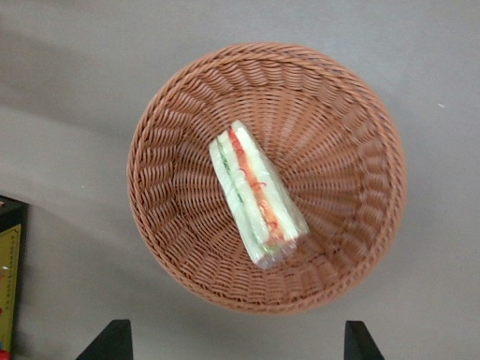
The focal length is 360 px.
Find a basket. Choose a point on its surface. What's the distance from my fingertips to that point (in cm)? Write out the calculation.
Where the fingertips would meet: at (241, 325), depth ≈ 16.3 cm
Basket: at (358, 168), depth ≈ 40.8 cm
Ahead = object depth − fingertip depth = 40.8 − 16.3 = 24.5 cm
Right of the fingertips ≈ 11.4 cm
Down from the fingertips ≈ -9.8 cm
Total distance = √(ahead² + right² + down²) = √(24.5² + 11.4² + (-9.8)²) = 28.7 cm
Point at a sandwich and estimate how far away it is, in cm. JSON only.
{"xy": [256, 196], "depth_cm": 33.8}
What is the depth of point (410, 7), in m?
0.369
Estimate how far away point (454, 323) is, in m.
0.473
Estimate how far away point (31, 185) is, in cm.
45.5
